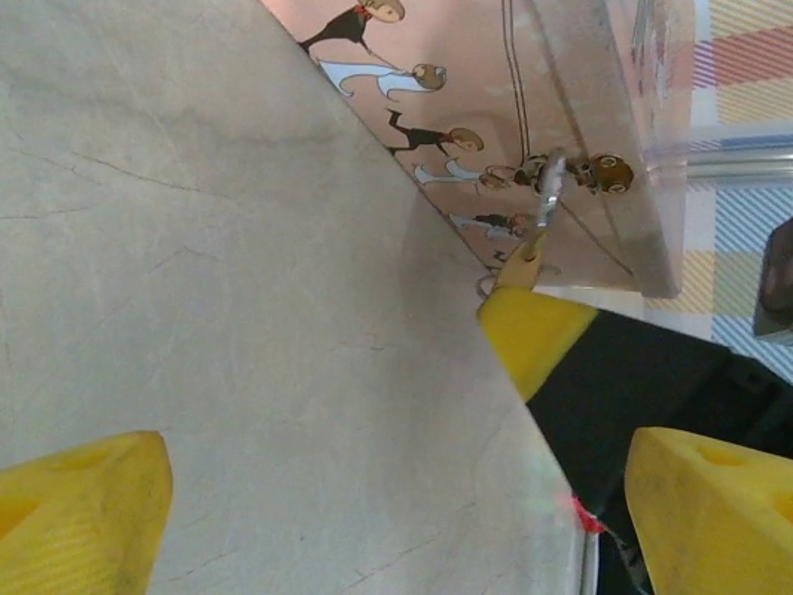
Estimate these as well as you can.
Operator: Please check if the fingers are aligned to the pink box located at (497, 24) within 1.2 inches. (yes/no)
Robot: No.
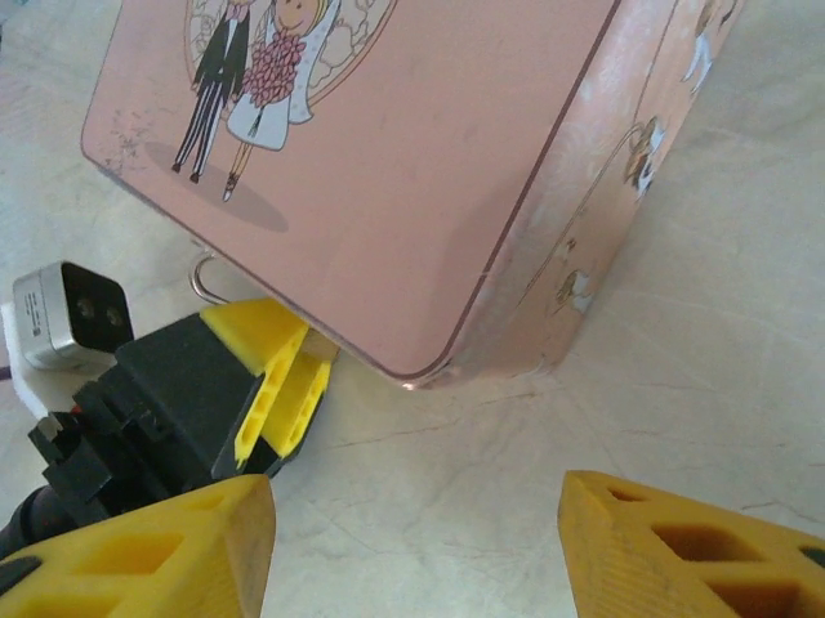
Operator: Please check if the fingers are aligned to the pink box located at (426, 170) within 0.8 inches. (yes/no)
Robot: No.
